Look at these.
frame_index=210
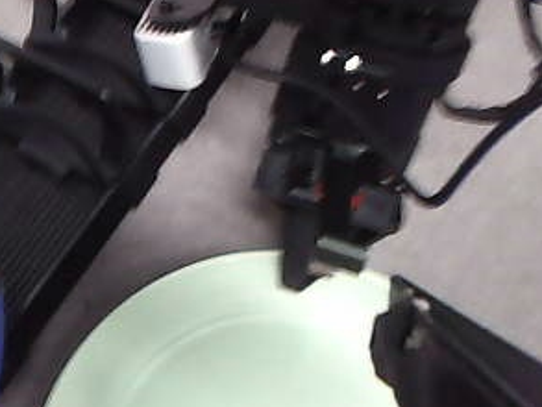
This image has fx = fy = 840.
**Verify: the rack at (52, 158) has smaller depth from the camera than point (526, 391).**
no

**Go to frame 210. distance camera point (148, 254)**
around 44.4 centimeters

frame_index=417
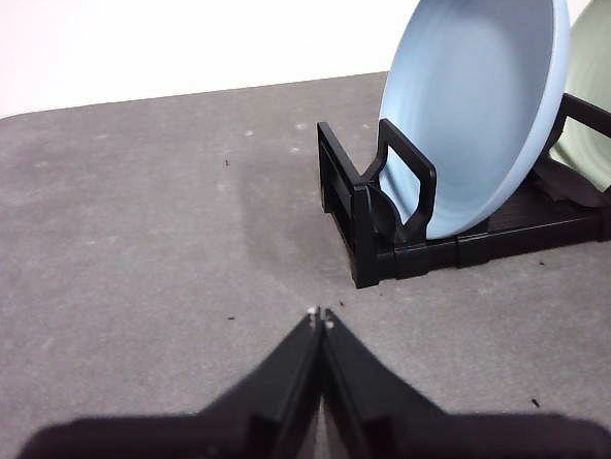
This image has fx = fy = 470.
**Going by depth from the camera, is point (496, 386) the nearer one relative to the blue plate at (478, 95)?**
yes

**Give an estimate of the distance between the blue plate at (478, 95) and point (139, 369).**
around 28.4 centimeters

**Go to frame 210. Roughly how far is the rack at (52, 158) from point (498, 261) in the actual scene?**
around 23.9 centimeters

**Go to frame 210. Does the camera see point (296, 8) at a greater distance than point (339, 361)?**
no

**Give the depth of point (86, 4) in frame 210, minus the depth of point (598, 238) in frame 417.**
12.1 centimeters

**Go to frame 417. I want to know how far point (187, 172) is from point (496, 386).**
around 36.8 centimeters

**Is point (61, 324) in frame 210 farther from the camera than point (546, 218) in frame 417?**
yes

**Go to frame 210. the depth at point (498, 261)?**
around 41.3 centimeters

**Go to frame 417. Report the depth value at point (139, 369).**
around 27.7 centimeters

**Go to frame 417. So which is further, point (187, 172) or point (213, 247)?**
point (187, 172)

